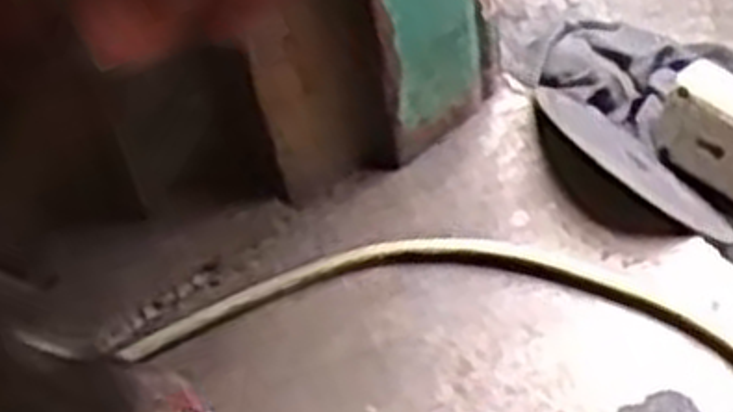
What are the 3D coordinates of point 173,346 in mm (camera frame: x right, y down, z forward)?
(-74, 54, 573)

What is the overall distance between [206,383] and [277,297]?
46mm

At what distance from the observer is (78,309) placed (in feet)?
1.88

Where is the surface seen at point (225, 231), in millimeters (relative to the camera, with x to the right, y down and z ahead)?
(-56, 10, 594)

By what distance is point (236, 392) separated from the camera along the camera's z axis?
1.837 feet

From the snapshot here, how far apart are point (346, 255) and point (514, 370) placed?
84mm

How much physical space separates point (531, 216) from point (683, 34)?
20.0cm

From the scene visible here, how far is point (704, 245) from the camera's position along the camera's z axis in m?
0.58

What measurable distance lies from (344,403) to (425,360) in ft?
0.12

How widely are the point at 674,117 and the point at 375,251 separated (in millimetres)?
152

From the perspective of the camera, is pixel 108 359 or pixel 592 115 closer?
pixel 108 359

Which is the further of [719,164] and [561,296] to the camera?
[719,164]

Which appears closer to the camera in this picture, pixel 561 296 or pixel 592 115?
pixel 561 296

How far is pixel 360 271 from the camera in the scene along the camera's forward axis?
1.925 ft

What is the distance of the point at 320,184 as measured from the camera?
603mm

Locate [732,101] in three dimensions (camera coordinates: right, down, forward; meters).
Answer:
(0.157, -0.045, 0.630)

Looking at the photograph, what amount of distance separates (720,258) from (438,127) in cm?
12.7

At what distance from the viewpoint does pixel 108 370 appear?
0.56 m

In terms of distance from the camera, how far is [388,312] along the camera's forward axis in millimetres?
579

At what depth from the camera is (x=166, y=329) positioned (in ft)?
1.89

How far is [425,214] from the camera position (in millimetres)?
597
